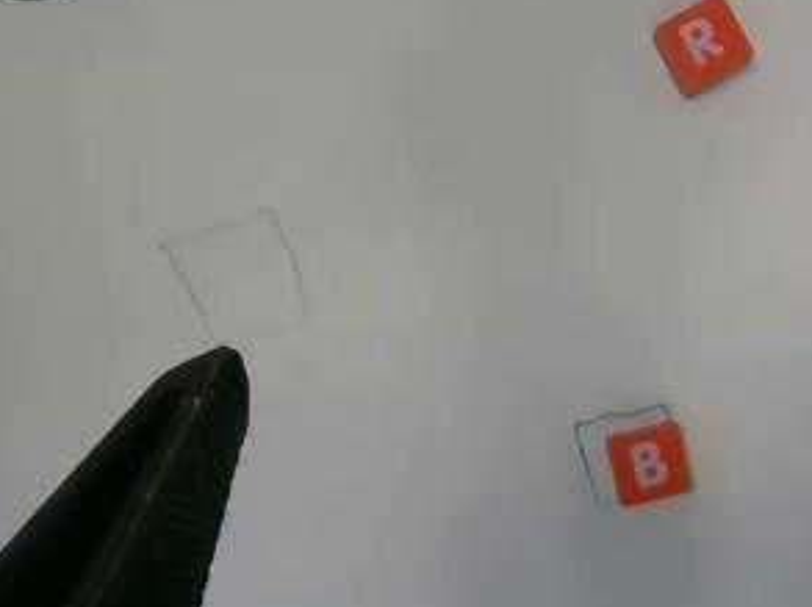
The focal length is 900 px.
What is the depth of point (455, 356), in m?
0.379
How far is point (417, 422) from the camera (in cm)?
38.0
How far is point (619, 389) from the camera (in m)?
0.379
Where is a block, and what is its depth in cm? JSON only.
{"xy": [705, 45], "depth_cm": 36.0}
